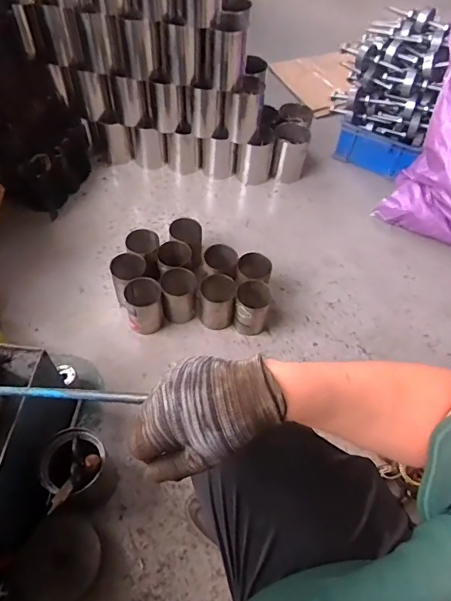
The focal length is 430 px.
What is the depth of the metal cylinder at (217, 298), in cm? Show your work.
Edge pixels: (219, 273), (212, 330)
True span ≈ 15.1 cm
Span in pixels = √((219 − 212)² + (330 − 273)²) = 57 px
Distance from the camera = focal length × true span ÷ span in pixels = 430 × 15.1 ÷ 57 = 113.9 cm
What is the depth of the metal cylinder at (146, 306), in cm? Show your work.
Edge pixels: (141, 277), (147, 335)
True span ≈ 15.0 cm
Span in pixels = √((147 − 141)² + (335 − 277)²) = 58 px
Distance from the camera = focal length × true span ÷ span in pixels = 430 × 15.0 ÷ 58 = 111.2 cm
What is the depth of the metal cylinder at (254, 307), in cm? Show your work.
Edge pixels: (256, 280), (246, 335)
True span ≈ 14.9 cm
Span in pixels = √((256 − 246)² + (335 − 280)²) = 56 px
Distance from the camera = focal length × true span ÷ span in pixels = 430 × 14.9 ÷ 56 = 114.4 cm
